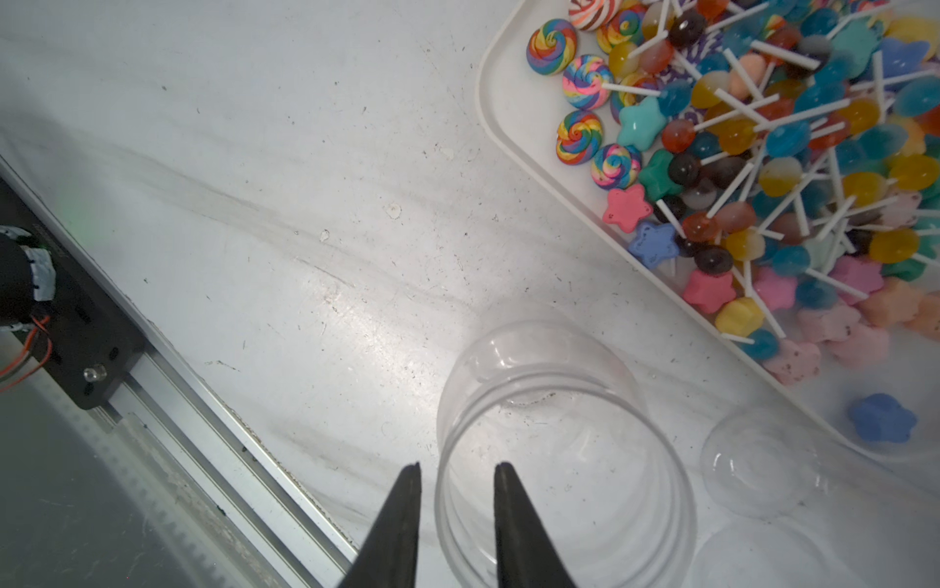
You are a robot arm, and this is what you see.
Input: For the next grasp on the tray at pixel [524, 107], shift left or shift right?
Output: Right.
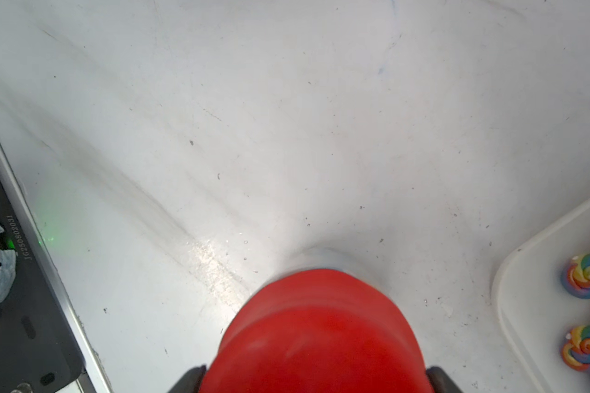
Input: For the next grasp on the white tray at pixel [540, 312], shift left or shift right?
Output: Right.
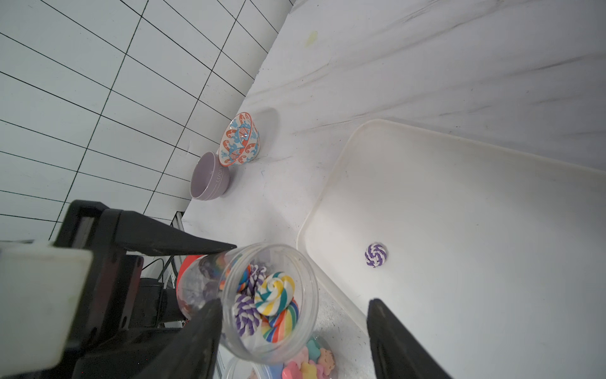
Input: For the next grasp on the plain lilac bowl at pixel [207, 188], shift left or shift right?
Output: Left.
